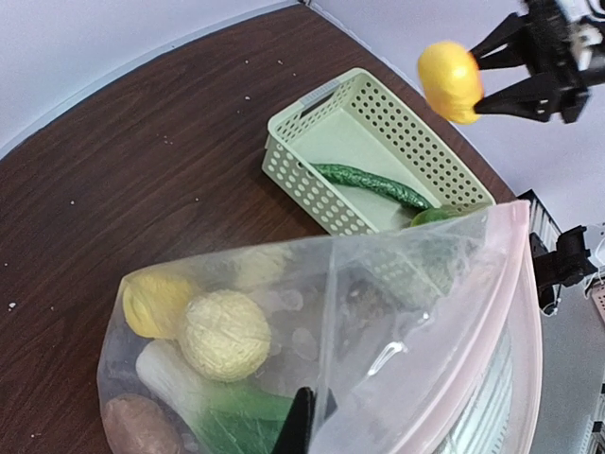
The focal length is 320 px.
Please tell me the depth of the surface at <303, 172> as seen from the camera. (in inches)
13.5
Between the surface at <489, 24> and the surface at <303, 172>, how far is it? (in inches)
19.2
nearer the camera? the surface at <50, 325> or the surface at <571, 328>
surface at <50, 325>
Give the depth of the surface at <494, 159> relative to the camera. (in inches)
25.2
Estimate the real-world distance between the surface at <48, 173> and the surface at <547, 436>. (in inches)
36.3
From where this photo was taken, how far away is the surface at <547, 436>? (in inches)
16.3
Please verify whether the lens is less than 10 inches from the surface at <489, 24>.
no
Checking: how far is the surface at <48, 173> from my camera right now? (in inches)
11.6
